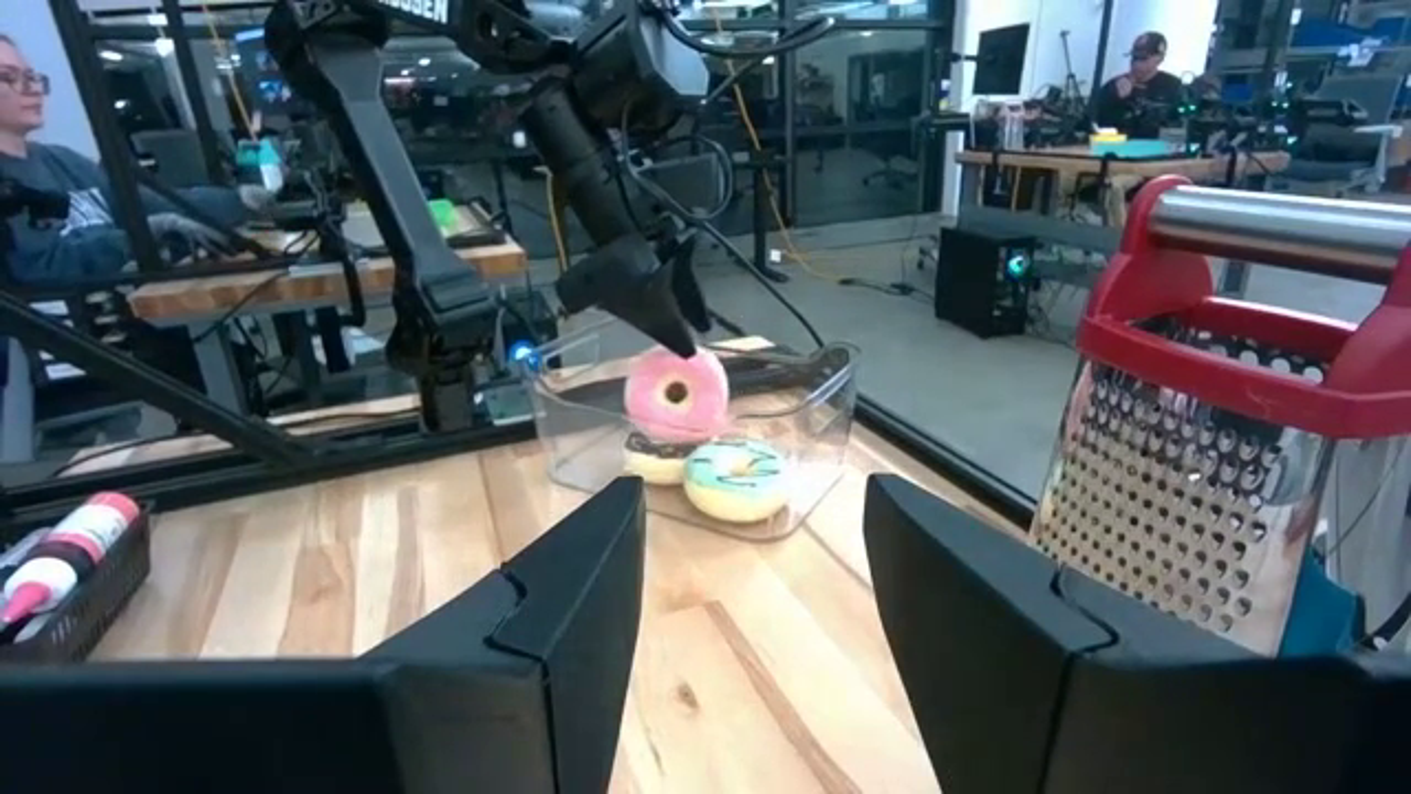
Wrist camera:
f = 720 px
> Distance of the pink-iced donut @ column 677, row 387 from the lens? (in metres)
0.544 metres
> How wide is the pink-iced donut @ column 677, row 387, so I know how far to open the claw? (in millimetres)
79 millimetres
